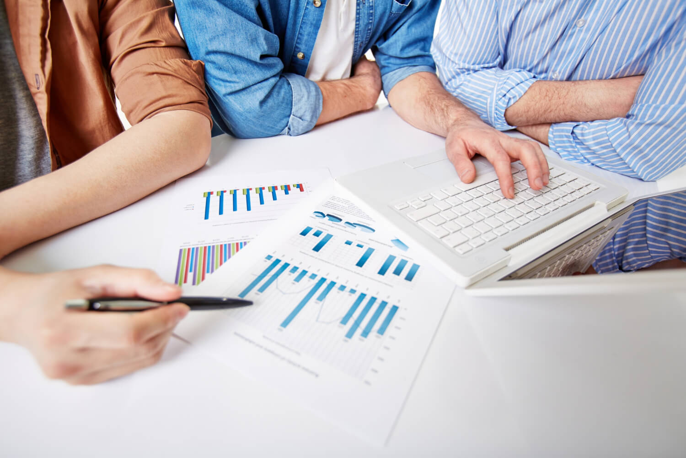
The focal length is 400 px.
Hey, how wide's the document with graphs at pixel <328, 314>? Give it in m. 0.185 meters
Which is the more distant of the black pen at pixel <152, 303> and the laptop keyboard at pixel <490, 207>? the laptop keyboard
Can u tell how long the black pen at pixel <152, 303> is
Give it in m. 0.131 meters
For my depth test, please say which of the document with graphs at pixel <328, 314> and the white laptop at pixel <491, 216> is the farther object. the white laptop
